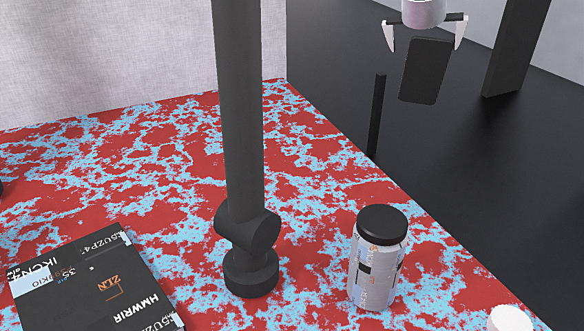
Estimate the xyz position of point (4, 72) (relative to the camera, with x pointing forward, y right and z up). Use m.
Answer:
(0.821, -0.557, 0.181)

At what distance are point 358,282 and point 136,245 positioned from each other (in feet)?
1.071

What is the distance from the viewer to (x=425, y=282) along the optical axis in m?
0.562

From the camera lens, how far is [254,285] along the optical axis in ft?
1.711

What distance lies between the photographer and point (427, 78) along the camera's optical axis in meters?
0.824

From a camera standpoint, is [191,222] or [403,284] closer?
[403,284]

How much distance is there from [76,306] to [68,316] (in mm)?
15

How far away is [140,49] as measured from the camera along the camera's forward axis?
906 mm

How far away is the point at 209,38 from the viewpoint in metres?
0.956

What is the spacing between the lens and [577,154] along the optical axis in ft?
7.386

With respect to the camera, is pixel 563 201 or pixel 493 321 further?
pixel 563 201

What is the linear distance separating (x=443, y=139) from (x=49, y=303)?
2.198m

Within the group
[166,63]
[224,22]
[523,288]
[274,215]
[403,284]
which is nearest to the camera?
[224,22]

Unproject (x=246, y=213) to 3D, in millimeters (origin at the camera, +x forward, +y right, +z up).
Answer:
(473, -50, -53)

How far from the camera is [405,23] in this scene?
0.724 m

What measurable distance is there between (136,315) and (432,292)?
0.371m

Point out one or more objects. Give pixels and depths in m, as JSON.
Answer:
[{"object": "jar", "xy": [377, 256], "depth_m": 0.463}, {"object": "phone", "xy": [424, 69], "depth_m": 0.808}]

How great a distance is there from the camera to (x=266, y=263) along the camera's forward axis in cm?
54.3
